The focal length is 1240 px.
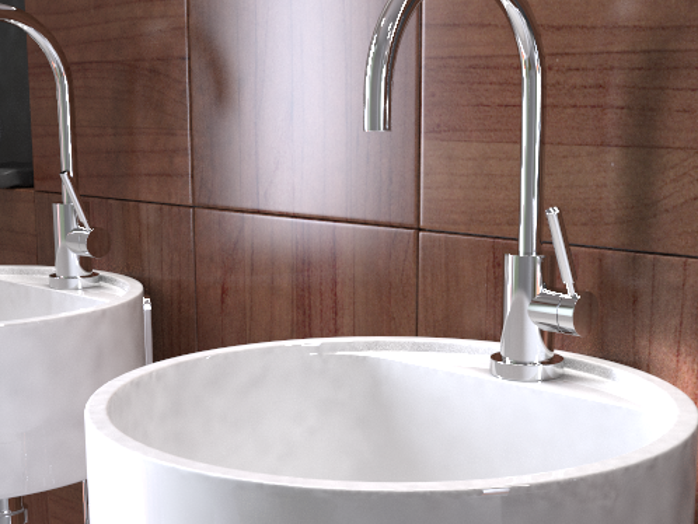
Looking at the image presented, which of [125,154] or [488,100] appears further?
[125,154]

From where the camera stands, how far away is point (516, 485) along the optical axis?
67 centimetres

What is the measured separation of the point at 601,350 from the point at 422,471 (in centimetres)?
17

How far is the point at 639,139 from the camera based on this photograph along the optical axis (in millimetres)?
940

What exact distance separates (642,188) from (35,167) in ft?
2.77

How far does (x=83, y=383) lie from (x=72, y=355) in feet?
0.11

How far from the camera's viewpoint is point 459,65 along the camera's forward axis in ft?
3.45

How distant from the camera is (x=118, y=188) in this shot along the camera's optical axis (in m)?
1.41

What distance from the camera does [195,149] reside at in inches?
51.5

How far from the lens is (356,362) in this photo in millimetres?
1047

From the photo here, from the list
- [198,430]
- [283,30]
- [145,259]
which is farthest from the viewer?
[145,259]

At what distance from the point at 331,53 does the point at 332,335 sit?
264 mm

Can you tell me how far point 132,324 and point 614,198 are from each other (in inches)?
21.0

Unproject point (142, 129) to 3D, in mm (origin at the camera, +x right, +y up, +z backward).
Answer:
(-227, 145, -1370)

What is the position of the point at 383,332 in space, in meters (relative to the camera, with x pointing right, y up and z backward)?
(0.03, -0.07, -1.14)

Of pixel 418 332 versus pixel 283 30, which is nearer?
pixel 418 332

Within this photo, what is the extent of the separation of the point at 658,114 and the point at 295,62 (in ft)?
1.28

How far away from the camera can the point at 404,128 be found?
1.10 m

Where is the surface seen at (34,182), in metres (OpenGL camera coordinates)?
(-0.39, 0.10, -1.54)

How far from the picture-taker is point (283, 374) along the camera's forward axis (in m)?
1.04

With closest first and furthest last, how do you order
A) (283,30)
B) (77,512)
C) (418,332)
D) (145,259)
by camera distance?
(418,332), (283,30), (145,259), (77,512)

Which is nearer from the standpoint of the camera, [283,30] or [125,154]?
[283,30]

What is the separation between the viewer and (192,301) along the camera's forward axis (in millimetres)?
1339
